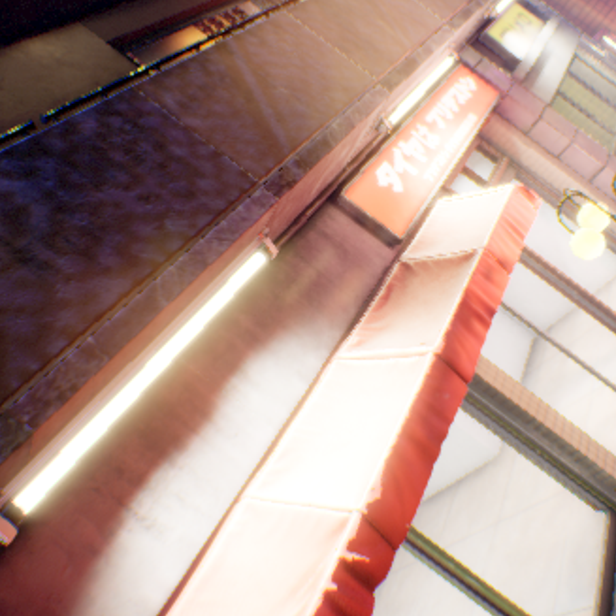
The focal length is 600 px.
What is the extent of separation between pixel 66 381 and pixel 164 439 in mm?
1263

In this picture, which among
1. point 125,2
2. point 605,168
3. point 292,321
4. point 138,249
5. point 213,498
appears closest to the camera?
point 138,249

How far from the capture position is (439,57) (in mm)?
6814

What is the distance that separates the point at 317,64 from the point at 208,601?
397 cm

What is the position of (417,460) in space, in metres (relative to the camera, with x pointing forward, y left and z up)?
(3.68, -0.67, -0.89)

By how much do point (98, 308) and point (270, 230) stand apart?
1.74 metres

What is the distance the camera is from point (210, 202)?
3.66 m

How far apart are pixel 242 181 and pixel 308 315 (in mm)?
1431

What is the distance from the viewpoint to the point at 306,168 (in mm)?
4212

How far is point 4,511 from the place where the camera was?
288 centimetres

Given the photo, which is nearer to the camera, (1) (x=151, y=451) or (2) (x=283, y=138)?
(1) (x=151, y=451)

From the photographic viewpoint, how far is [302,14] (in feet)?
17.4

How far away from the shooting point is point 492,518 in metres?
8.18

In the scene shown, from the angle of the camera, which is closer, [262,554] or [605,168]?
[262,554]

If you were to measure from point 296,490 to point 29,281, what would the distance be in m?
1.92

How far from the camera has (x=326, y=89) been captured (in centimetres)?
481

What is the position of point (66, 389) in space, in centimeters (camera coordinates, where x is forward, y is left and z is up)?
(280, 105, -34)

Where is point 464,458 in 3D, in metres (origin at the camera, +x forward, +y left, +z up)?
(9.60, -2.49, -2.32)

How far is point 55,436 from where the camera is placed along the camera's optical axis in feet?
9.91

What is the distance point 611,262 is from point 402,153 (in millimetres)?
4811

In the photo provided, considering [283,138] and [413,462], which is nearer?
[413,462]

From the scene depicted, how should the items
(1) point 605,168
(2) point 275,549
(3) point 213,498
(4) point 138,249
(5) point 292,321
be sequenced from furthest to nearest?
(1) point 605,168 > (5) point 292,321 > (3) point 213,498 > (2) point 275,549 > (4) point 138,249

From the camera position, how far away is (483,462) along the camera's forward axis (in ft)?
30.9
